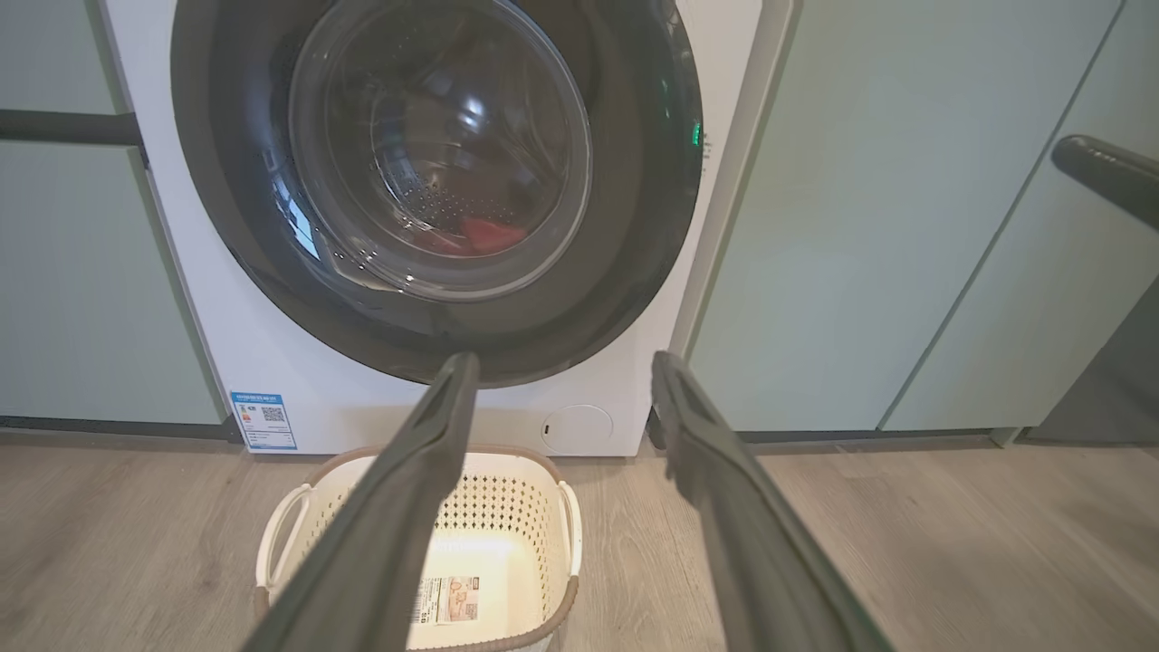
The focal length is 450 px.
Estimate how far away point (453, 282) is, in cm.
53.5
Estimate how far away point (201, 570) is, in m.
0.53
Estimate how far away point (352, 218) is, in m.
0.50
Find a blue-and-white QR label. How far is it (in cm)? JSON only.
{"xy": [264, 421], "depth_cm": 62.8}
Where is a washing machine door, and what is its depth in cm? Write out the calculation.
Position in the image: (634, 236)
Opposite edges: (199, 194), (695, 194)
Size in pixels = 695 - 199 = 496 px
Actual size ≈ 48.4 cm
Distance = focal length · actual size / size in pixels = 450 · 48.4 / 496 = 43.9 cm
